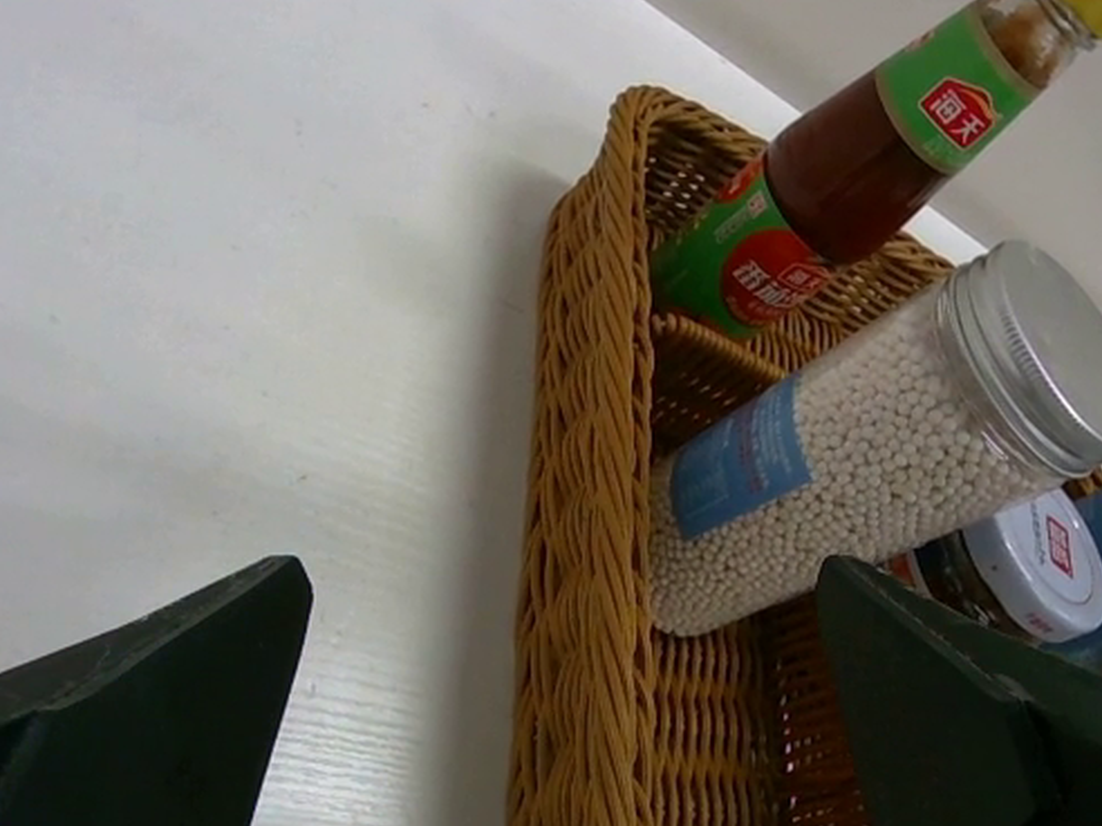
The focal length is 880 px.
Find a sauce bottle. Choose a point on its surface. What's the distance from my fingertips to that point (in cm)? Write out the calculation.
Where the fingertips would meet: at (558, 577), depth ≈ 14.9 cm
Sauce bottle: at (858, 164), depth ≈ 27.3 cm
Forward = object depth - fingertip depth = 27.3 - 14.9 = 12.4 cm
Right of the fingertips ≈ 9.0 cm
Down from the fingertips ≈ -11.6 cm
Total distance = √(forward² + right² + down²) = √(12.4² + 9.0² + (-11.6)²) = 19.2 cm
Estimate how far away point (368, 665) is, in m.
0.24
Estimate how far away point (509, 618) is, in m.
0.27
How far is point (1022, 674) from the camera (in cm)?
8.9
